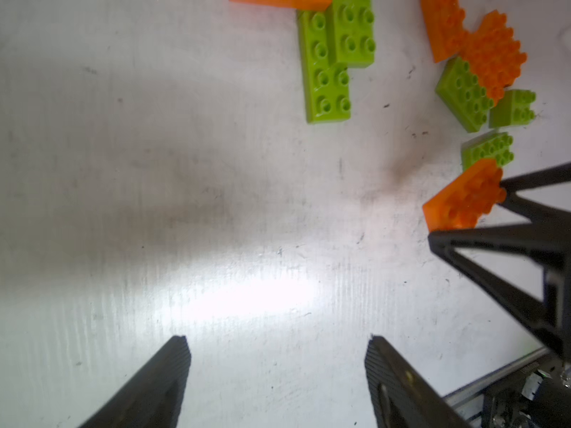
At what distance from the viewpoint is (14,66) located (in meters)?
0.107

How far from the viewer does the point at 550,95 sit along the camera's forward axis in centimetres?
29.9

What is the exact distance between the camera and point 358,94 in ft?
0.614

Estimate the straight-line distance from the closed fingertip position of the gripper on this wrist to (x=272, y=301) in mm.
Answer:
83

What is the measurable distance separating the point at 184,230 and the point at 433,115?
233 millimetres

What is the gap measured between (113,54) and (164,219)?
0.281 feet

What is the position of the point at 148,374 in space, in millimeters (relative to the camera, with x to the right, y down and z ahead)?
(-41, 45, 71)

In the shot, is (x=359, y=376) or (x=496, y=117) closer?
(x=359, y=376)

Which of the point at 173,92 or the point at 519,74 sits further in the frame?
the point at 519,74

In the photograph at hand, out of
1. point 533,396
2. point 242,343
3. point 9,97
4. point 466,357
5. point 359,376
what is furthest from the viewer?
point 533,396

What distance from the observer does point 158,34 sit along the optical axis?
0.129m

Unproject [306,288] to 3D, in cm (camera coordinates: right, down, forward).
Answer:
(1.6, 5.5, 18.8)

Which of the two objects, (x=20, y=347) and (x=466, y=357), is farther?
(x=466, y=357)

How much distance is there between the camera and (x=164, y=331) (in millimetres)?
148

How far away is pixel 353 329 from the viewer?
0.213 meters

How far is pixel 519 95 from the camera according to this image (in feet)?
0.783

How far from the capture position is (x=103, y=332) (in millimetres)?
134

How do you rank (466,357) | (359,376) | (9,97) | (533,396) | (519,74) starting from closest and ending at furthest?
(9,97)
(359,376)
(519,74)
(466,357)
(533,396)

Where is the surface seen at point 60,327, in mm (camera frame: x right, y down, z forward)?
(-123, 58, 126)

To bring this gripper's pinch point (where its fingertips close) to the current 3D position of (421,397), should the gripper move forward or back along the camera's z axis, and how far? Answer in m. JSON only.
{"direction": "back", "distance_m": 0.030}

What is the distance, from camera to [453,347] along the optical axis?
0.278m

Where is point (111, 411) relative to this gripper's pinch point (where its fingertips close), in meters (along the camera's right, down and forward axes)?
(-0.041, -0.004, -0.037)

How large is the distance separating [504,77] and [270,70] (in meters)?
0.237

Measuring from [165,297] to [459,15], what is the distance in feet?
1.000

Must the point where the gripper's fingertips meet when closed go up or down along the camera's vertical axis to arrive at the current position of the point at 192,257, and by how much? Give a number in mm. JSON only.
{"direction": "up", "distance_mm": 24}

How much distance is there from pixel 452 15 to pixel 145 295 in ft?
1.014

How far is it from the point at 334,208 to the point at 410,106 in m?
0.111
